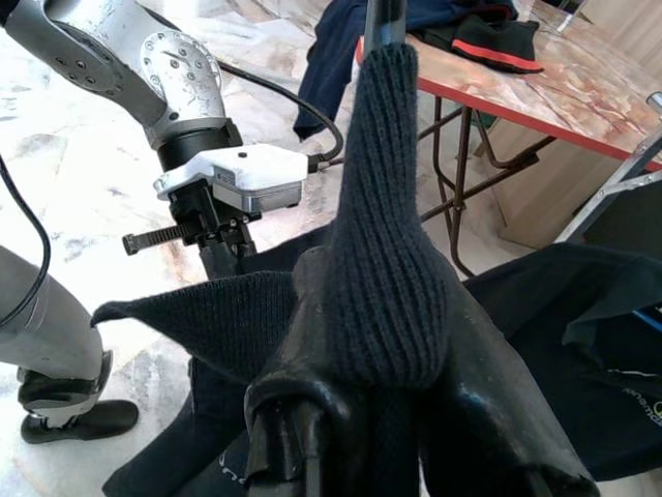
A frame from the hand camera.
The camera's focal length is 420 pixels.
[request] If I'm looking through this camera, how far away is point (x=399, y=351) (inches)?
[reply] It's about 2.2 in away.
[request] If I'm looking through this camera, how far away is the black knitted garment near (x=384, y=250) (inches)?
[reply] It's about 2.3 in away.
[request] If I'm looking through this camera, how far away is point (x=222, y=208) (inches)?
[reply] It's about 9.9 in away.
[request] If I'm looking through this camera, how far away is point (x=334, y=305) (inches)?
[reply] It's about 2.3 in away.
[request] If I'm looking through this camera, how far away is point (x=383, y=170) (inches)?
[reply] It's about 2.3 in away.
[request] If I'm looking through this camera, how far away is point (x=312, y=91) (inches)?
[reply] It's about 31.2 in away.
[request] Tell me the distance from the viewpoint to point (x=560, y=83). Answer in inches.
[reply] Point (x=560, y=83) sits about 29.8 in away.
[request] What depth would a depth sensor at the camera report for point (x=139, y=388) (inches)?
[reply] 31.7 in.
